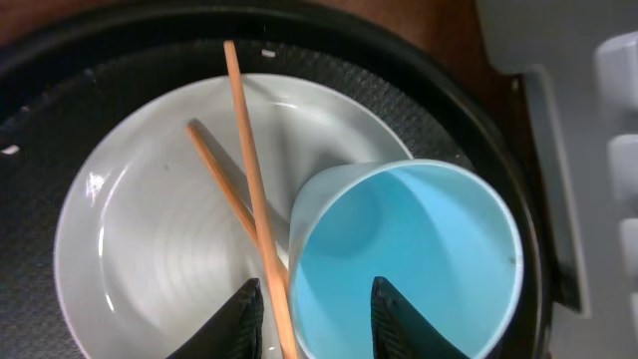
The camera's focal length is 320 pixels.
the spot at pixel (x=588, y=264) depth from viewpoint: 17.4 cm
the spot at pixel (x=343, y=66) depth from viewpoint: 17.0 cm
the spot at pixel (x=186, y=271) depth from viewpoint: 17.4 cm
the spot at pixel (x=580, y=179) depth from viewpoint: 16.1 cm
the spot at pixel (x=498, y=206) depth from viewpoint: 10.1 cm
